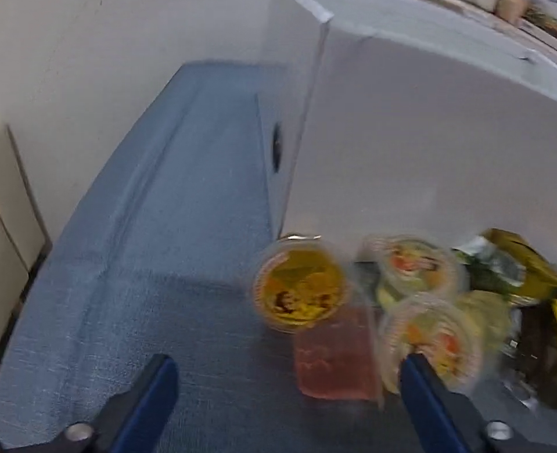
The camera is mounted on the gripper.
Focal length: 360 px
Prompt: I'm trying to figure out if the surface at [84, 125] or the surface at [94, 309] is closer to the camera. Which? Return JSON.
Response: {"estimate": "surface at [94, 309]"}

Prompt: Need depth of the surface at [85, 315] from the camera. (in mm) Return JSON.
Response: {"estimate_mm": 143}

Prompt: Measure how far the surface at [94, 309] and the surface at [389, 97] are from each other. (in mm) Return JSON.
Response: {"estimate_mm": 153}

Prompt: which of the surface at [389, 97] and the surface at [97, 236] does the camera see from farther away
Return JSON.
Response: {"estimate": "surface at [97, 236]"}

